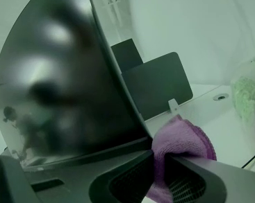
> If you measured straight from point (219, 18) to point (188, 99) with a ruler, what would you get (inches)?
18
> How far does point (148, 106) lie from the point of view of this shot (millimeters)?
495
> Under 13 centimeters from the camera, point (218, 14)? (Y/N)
N
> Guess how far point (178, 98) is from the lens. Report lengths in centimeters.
45
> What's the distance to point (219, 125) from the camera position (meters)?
0.22
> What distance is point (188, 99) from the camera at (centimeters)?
44
